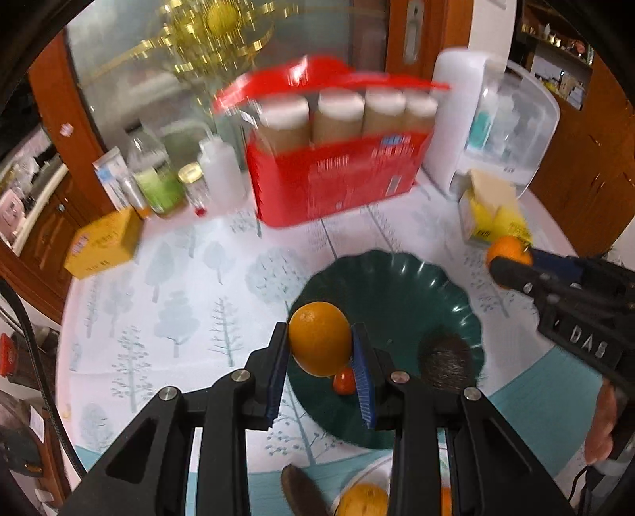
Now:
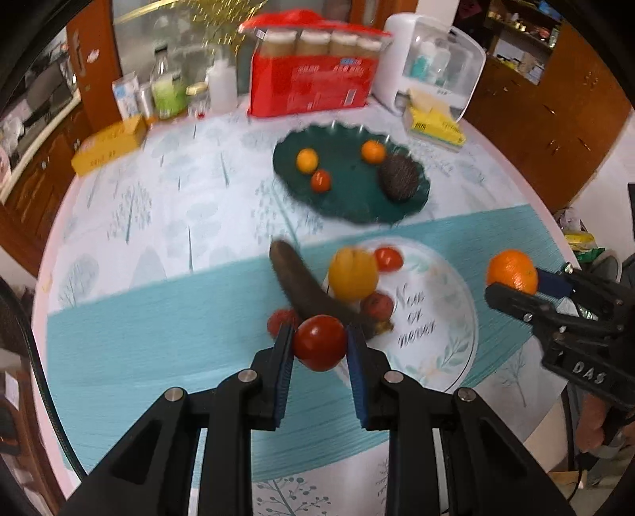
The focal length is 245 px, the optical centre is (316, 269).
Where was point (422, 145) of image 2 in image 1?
[481, 260]
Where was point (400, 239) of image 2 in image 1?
hidden
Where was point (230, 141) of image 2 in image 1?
[233, 275]
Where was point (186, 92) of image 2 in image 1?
[178, 178]
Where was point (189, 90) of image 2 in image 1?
[181, 176]
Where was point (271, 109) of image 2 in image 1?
[285, 217]
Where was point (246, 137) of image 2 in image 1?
[252, 273]
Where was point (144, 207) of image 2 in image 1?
[144, 371]
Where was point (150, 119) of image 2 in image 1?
[144, 211]
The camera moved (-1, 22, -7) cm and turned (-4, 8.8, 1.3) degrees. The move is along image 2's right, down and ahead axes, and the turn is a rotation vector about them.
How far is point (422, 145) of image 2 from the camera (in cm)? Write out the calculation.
Same point in image 1: (481, 260)
Lens distortion: too large to triangulate
Depth ~ 44.2 cm
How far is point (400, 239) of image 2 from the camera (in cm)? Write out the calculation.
Same point in image 1: hidden, so can't triangulate
Depth ~ 30.4 cm
